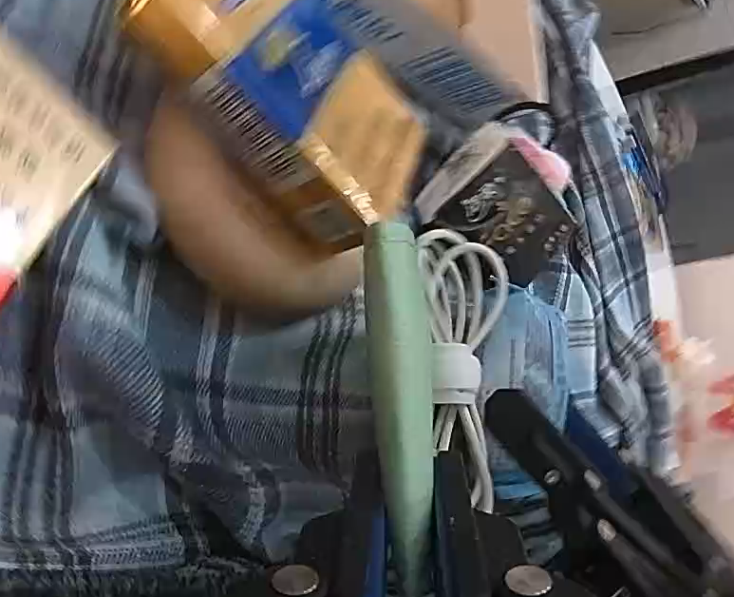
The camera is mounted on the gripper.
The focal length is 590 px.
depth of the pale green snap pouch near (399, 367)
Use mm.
106mm
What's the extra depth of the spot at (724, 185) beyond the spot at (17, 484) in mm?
2236mm
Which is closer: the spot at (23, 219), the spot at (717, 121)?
The spot at (23, 219)
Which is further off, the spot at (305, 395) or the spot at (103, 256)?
The spot at (305, 395)
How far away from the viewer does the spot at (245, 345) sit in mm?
160mm
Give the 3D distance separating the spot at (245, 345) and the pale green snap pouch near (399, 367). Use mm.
68mm
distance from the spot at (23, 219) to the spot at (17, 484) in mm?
58mm
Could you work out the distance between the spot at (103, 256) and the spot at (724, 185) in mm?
2865mm
